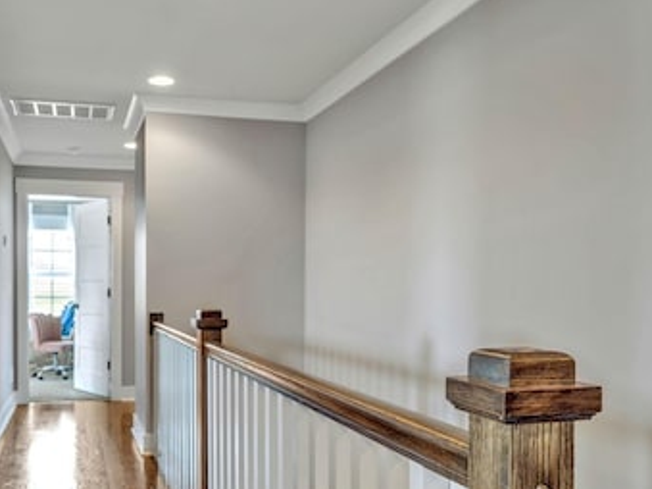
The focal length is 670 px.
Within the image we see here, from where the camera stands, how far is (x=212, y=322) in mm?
2482

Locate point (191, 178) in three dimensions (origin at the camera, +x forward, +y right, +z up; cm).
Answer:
(450, -92, 45)

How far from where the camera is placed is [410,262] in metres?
3.32

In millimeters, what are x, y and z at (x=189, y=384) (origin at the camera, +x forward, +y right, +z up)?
(2850, -598, -609)

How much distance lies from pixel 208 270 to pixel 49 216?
6327mm

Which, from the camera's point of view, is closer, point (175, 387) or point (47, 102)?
point (175, 387)

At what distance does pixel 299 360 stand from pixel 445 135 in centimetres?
217

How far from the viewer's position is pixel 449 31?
306 cm

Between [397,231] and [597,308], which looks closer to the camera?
[597,308]

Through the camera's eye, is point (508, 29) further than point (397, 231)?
No

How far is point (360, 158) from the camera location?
3962 millimetres

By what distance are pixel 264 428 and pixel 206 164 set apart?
3051mm

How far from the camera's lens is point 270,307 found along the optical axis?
15.2 ft

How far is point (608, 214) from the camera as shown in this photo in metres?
2.15

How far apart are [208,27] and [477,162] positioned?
146cm

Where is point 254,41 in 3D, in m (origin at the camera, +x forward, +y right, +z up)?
(3.49, -0.37, 1.04)

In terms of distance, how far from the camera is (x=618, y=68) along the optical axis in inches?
84.5

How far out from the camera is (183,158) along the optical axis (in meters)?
4.49

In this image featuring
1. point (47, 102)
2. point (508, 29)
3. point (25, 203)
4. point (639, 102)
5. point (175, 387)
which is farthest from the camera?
point (25, 203)

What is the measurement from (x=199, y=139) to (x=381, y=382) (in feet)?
6.90

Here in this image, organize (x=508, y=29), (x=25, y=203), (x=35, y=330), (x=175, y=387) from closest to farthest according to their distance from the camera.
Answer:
(x=508, y=29)
(x=175, y=387)
(x=25, y=203)
(x=35, y=330)

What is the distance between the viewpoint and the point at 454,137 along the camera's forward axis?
3017 millimetres

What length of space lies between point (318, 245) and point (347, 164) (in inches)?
26.6
